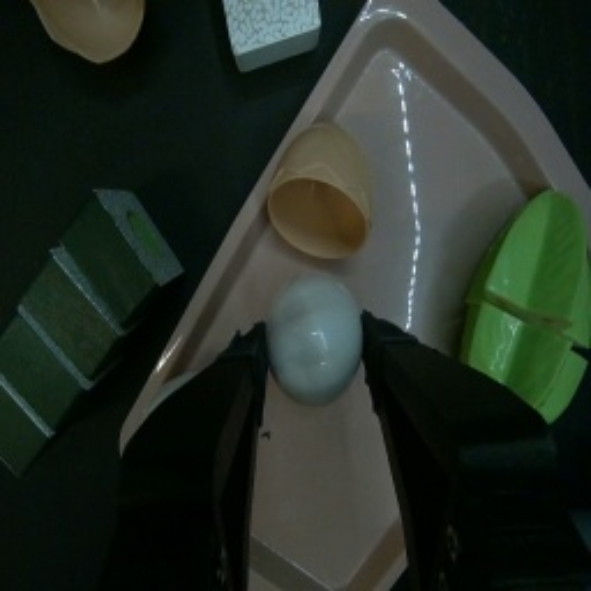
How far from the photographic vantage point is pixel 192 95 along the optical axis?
17.0 centimetres

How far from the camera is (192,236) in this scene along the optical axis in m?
0.176

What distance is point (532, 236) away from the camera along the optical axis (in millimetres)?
154

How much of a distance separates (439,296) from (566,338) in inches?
2.11

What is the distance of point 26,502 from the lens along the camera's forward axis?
18.5cm

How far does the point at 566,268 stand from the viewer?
149 millimetres

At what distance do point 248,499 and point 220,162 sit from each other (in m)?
0.116

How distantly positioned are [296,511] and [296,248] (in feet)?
0.340

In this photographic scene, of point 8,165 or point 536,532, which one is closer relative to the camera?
point 536,532

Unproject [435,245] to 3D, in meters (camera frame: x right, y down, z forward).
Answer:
(0.068, -0.018, 0.179)

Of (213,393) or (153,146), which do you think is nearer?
(213,393)

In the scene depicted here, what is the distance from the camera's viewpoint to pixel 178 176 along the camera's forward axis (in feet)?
0.566

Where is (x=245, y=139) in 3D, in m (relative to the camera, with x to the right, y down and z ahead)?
(-0.025, -0.055, 0.172)

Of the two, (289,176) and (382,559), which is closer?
(289,176)

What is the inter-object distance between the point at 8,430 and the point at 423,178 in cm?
19.1

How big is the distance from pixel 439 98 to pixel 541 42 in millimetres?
55

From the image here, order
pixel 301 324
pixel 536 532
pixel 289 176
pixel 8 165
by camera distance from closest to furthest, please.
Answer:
pixel 536 532
pixel 301 324
pixel 289 176
pixel 8 165

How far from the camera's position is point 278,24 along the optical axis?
0.505ft

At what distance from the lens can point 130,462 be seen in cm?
7.2

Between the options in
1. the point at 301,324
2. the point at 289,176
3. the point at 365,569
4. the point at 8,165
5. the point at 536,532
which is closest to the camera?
the point at 536,532

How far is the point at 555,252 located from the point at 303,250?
0.351ft

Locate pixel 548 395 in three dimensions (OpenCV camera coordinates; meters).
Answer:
(0.104, 0.032, 0.149)

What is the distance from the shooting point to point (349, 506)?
0.191 m
